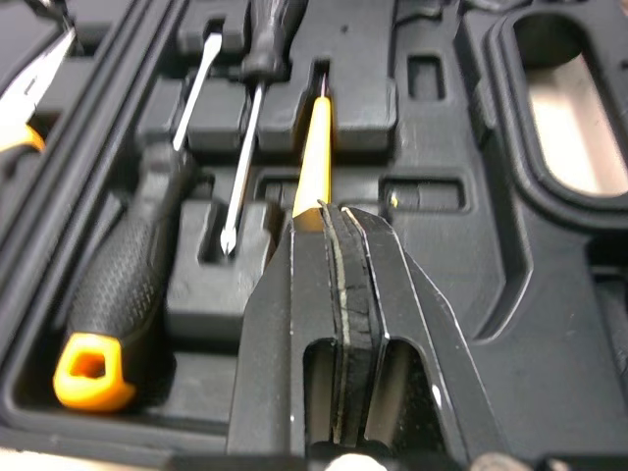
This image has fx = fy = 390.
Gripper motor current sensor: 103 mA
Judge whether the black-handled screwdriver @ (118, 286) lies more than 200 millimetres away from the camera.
Nope.
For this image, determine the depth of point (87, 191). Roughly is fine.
About 125 millimetres.
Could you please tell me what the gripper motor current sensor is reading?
The gripper motor current sensor is reading 103 mA.
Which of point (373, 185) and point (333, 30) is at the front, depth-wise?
Point (373, 185).
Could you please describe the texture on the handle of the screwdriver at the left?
A dimpled, bumpy grip
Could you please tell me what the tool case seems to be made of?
The tool case seems to be made of moulded plastic.
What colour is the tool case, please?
Black
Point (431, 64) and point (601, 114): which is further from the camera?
Point (431, 64).
